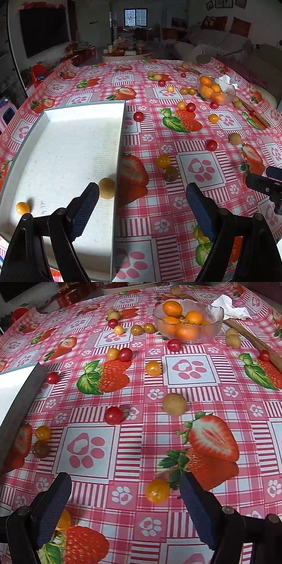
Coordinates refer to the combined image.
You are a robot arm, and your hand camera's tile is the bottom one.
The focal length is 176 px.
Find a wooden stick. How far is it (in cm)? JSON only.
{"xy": [262, 346], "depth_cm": 20.5}
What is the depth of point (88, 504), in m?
0.16
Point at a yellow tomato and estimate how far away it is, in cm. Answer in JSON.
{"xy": [157, 490], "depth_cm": 13.6}
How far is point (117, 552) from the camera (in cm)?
12.8
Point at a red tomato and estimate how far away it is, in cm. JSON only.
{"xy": [114, 414], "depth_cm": 18.8}
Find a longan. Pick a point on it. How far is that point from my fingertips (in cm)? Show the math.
Where the fingertips would meet: pixel (126, 478), depth ≈ 12.9 cm
Longan: pixel (174, 404), depth ≈ 17.1 cm
Forward = object depth - fingertip depth = 17.1 - 12.9 = 4.2 cm
Right of the fingertips ≈ 4.9 cm
Down from the fingertips ≈ -6.3 cm
Distance = √(forward² + right² + down²) = √(4.2² + 4.9² + (-6.3)²) = 9.0 cm
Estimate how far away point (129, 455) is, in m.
0.18
